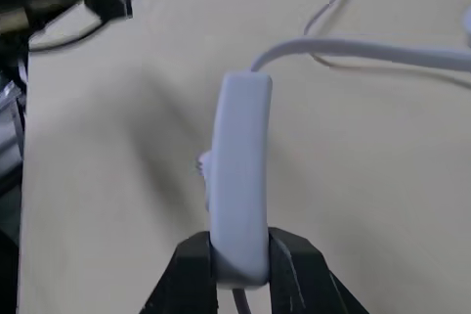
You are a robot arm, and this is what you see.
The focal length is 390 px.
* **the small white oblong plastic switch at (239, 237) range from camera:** 4 in.
